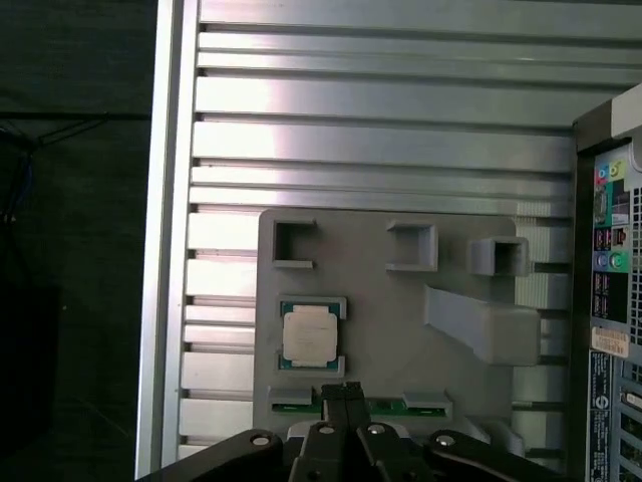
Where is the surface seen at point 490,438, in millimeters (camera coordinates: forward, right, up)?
(305, 132, -149)

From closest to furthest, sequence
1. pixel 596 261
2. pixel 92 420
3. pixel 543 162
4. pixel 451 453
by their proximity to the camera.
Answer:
1. pixel 451 453
2. pixel 596 261
3. pixel 543 162
4. pixel 92 420

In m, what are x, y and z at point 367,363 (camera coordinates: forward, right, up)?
(0.332, 0.041, -0.098)

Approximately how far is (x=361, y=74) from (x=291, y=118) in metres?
0.073

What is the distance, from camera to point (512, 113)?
34.5cm

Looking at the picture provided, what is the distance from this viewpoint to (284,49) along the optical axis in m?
0.348

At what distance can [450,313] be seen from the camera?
0.272 metres

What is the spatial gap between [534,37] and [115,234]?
117.8cm

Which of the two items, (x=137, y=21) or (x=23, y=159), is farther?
(x=137, y=21)

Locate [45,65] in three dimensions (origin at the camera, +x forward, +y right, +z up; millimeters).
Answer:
(1220, -848, 556)

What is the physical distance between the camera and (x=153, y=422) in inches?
13.30

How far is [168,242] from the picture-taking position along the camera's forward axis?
0.346 metres

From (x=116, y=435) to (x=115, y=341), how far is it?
27.8 centimetres

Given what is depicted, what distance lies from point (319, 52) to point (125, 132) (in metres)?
1.052

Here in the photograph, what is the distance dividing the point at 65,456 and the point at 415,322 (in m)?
1.316

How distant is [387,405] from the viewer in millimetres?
319

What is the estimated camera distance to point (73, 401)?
3.864 ft

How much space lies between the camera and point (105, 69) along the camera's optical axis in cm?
121.8

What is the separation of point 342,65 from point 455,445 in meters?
0.321

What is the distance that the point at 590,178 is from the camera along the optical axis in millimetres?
325

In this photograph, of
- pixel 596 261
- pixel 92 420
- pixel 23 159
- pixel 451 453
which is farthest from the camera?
pixel 92 420

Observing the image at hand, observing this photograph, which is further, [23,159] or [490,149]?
[23,159]

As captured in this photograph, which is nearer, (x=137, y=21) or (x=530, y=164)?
(x=530, y=164)
